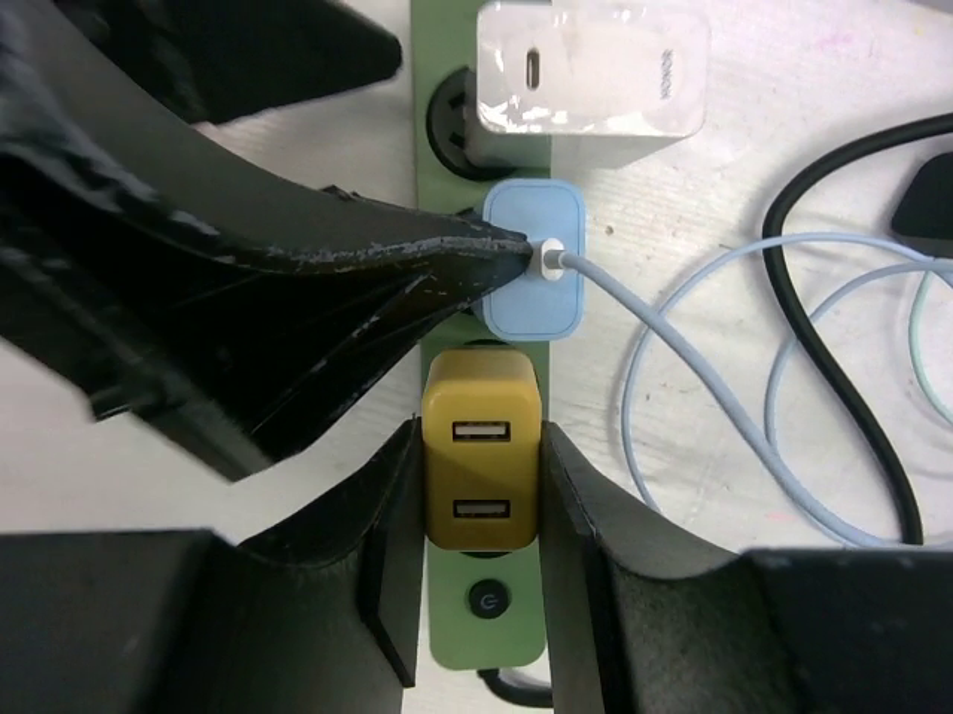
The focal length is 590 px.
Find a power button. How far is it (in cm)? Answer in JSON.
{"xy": [487, 595], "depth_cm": 20.4}
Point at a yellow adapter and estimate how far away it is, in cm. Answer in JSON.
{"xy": [481, 394], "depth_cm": 12.3}
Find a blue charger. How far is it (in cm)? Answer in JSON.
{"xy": [533, 308], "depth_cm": 15.7}
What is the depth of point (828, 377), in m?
0.227
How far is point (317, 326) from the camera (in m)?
0.111
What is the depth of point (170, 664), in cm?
3.1
